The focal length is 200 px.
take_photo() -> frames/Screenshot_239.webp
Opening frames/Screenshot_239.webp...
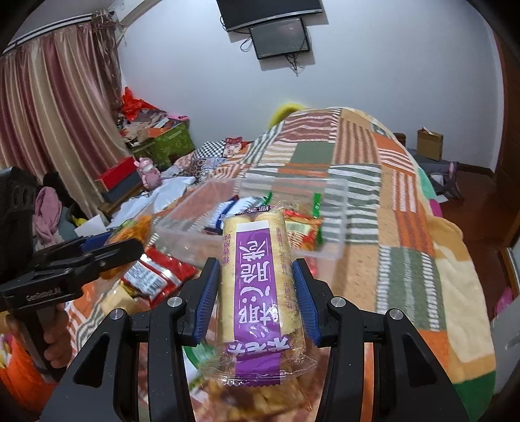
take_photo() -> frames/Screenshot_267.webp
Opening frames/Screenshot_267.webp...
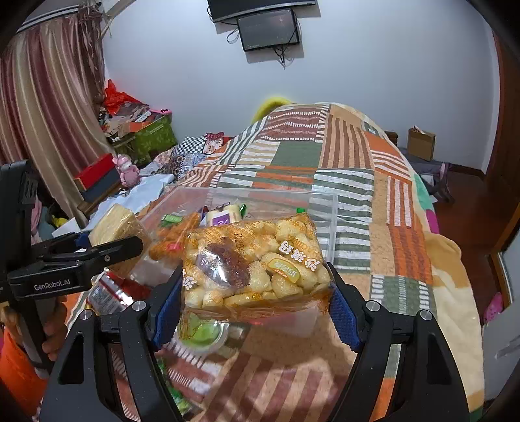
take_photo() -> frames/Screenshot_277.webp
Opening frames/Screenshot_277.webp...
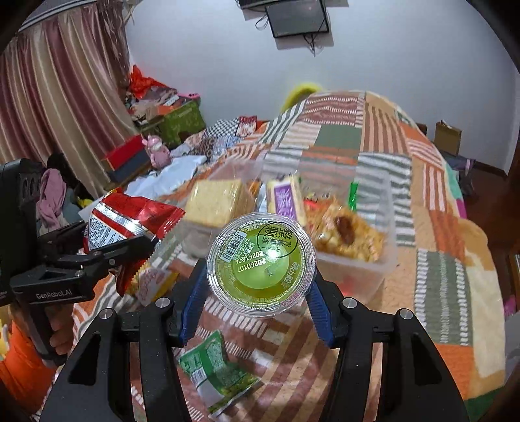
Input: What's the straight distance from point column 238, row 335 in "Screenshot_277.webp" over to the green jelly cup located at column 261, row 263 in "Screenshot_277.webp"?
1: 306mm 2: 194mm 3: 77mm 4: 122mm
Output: 4
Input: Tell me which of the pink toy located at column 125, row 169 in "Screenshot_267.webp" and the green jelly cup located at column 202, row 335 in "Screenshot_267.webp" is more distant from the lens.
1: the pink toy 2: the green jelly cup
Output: 1
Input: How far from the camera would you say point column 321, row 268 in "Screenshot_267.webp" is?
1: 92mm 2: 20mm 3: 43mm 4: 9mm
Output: 1
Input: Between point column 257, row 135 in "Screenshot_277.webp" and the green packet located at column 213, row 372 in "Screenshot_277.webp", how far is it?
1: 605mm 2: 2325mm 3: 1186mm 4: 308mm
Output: 1
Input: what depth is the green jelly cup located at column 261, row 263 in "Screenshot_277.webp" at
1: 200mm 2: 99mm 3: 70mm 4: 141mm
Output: 2
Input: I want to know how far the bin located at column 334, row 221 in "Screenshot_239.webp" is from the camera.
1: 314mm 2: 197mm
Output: 1
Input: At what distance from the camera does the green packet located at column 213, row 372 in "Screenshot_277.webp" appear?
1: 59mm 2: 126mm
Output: 2
